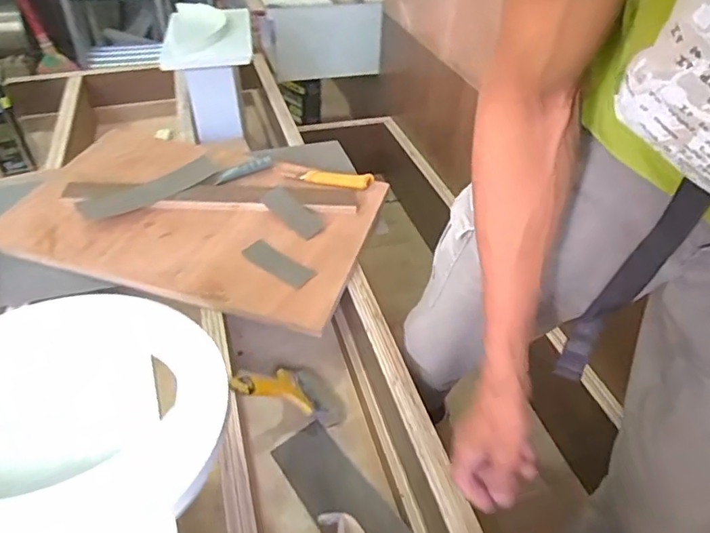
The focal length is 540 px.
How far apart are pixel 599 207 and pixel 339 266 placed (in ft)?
1.694

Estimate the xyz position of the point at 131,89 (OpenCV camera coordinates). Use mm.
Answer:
(-702, -555, 1687)

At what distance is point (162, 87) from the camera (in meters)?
1.725

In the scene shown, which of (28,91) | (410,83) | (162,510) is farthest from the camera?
(410,83)

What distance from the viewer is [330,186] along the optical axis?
1.094 m

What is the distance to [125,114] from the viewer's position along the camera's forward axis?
5.678ft

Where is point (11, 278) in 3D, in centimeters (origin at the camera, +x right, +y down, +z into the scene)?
(-56.9, 2.0, 89.1)

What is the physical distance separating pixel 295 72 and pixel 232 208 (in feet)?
3.280

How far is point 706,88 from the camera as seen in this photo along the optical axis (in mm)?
195

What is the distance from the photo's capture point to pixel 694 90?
20.1 cm

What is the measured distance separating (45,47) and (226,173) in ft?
5.716

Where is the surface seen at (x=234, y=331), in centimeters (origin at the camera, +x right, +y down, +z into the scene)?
(-23.0, 12.4, 103.0)

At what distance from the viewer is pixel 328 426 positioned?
88.1 centimetres

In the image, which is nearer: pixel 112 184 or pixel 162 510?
pixel 162 510

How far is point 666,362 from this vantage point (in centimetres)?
51.6

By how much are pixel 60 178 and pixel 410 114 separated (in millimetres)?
1201

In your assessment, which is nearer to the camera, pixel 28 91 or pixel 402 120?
pixel 28 91

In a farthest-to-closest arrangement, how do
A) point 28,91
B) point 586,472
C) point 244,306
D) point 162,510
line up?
point 28,91 → point 586,472 → point 244,306 → point 162,510

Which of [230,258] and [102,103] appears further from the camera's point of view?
[102,103]

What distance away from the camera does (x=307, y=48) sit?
5.920ft

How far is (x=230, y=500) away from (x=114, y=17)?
251.4 centimetres

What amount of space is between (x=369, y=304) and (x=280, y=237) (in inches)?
8.52

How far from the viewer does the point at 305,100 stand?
2.093 meters
